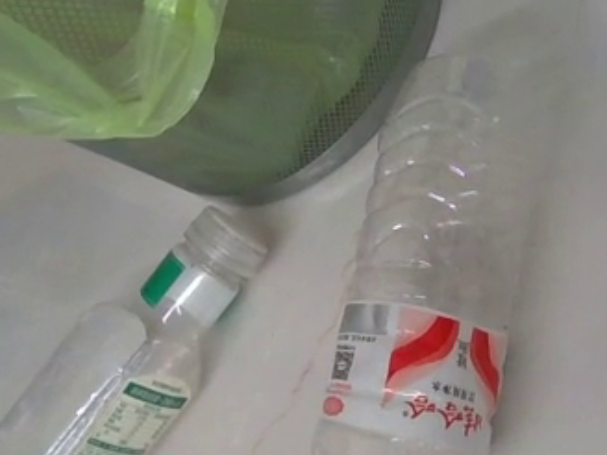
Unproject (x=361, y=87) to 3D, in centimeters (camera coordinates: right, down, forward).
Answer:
(2.9, -6.7, 36.0)

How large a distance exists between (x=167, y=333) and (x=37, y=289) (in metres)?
0.194

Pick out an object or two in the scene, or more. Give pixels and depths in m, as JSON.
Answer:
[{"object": "bin", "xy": [328, 39], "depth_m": 0.334}]

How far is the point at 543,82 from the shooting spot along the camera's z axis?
0.330m

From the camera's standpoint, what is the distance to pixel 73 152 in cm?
55.6

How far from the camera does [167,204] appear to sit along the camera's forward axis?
0.469 m

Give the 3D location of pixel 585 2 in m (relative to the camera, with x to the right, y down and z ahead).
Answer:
(0.130, -0.103, 0.330)

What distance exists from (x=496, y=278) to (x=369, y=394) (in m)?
0.067

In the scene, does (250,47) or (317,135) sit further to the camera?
(317,135)

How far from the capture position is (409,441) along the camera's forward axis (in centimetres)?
24.7

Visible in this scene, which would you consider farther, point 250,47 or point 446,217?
point 250,47

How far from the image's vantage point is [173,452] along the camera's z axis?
0.394 meters

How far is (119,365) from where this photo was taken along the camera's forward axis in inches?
14.19

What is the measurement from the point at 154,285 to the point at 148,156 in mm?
65

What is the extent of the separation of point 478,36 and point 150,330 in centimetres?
22.2

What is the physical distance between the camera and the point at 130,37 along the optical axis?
0.258 m

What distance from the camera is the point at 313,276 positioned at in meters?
0.375

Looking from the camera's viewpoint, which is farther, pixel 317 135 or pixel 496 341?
pixel 317 135
